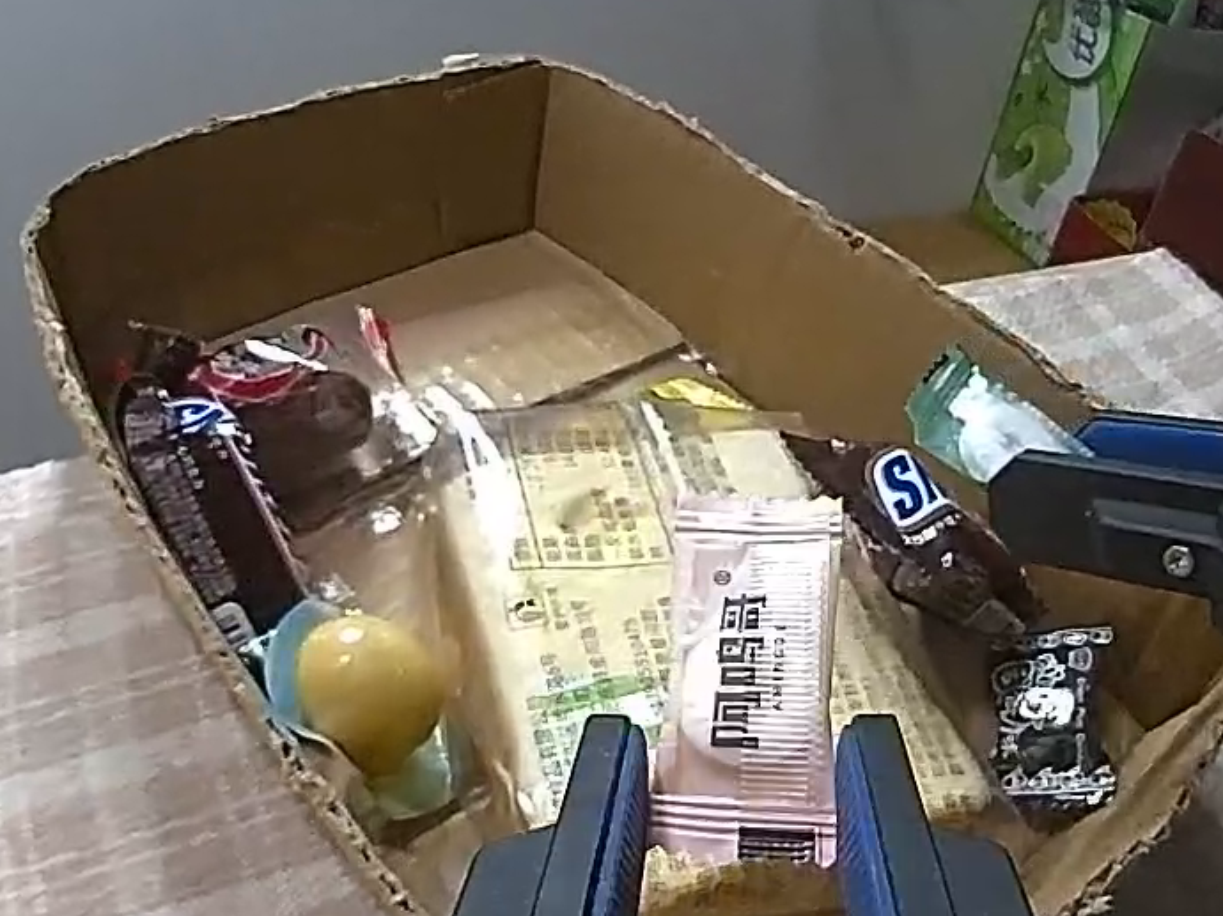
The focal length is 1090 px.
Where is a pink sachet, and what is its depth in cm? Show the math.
Pixel: (757, 564)
Edges: (672, 678), (830, 682)
Size in pixels = sqrt((830 - 672)^2 + (682 - 678)^2) = 158 px
Real size ≈ 1.9 cm
Depth = focal length * real size / size in pixels = 1090 * 1.9 / 158 = 13.1 cm
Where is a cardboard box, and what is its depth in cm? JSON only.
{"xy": [511, 197], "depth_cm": 32.5}
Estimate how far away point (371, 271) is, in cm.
30.4
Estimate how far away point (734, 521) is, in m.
0.138
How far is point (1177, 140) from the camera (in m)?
0.811
